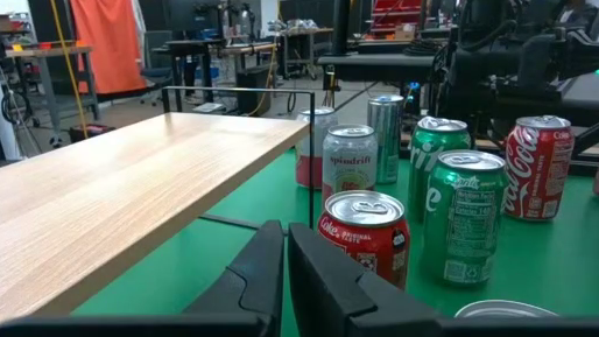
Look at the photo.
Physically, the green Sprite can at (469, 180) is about 12.5 cm in length.
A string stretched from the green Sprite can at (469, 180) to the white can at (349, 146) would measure 14.1 cm.
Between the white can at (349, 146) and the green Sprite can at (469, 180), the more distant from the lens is the white can.
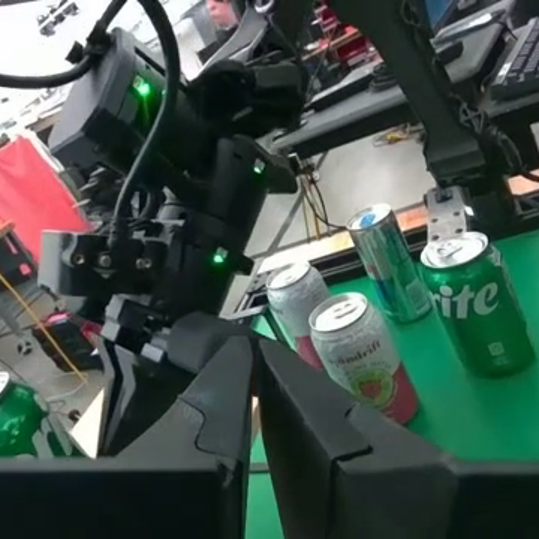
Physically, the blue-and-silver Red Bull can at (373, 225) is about 13.9 cm in length.
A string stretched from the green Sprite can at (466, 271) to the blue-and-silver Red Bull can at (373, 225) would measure 14.6 cm.
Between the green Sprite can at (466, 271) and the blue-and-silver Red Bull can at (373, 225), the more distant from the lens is the blue-and-silver Red Bull can.
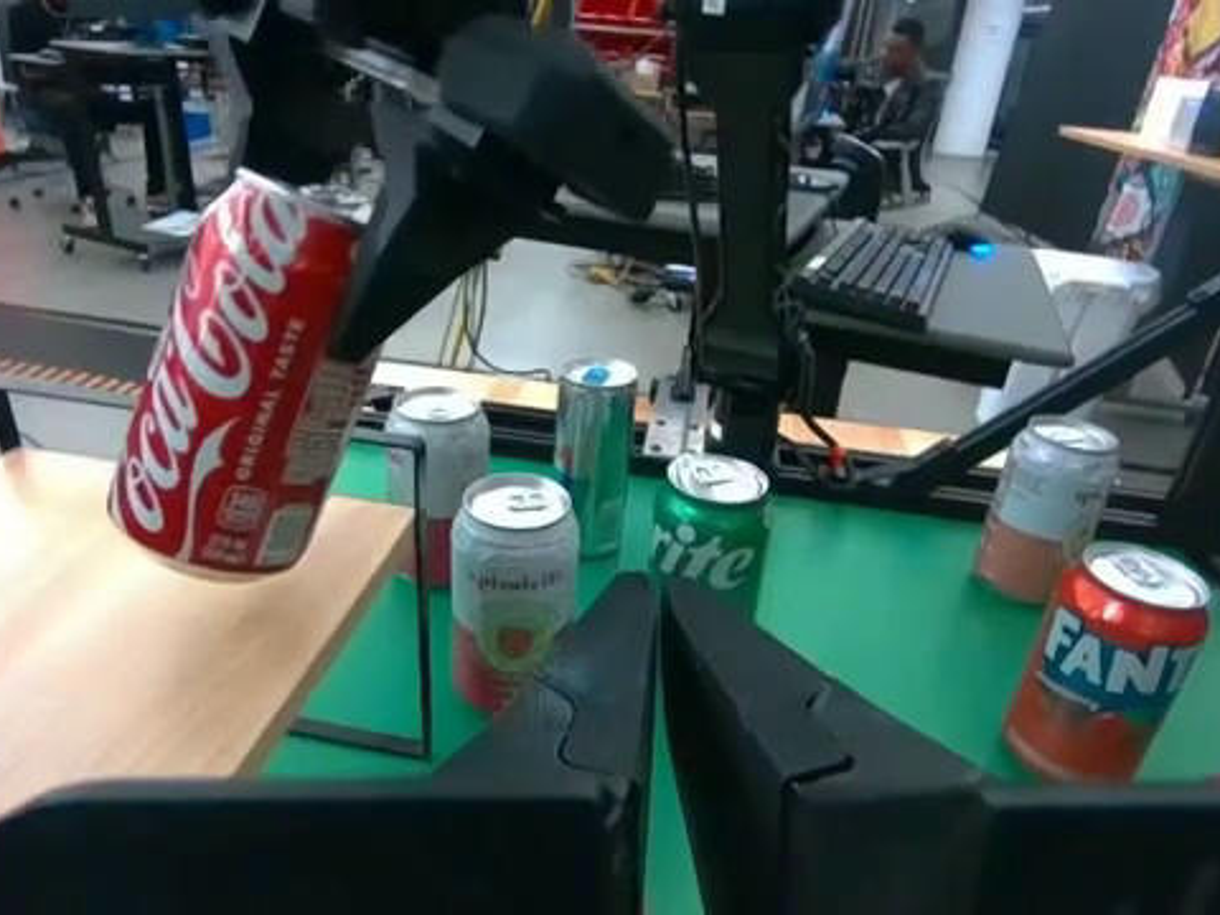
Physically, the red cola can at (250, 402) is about 12.2 cm in length.
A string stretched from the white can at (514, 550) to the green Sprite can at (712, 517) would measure 10.8 cm.
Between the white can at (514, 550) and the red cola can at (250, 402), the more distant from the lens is the white can.
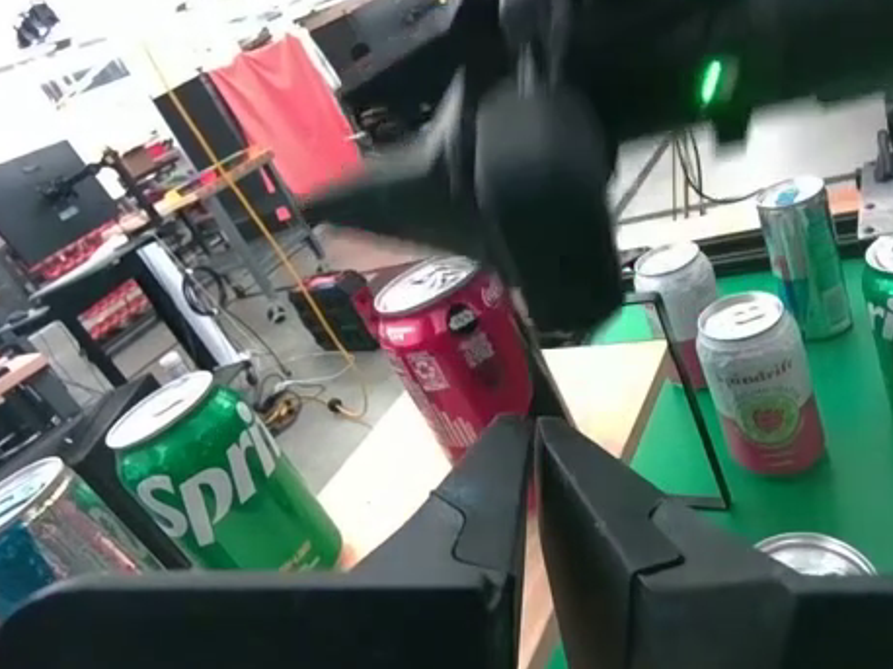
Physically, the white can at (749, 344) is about 12.9 cm in length.
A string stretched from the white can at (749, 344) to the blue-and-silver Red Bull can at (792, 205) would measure 16.9 cm.
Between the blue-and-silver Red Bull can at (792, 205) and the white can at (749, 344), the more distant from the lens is the blue-and-silver Red Bull can.
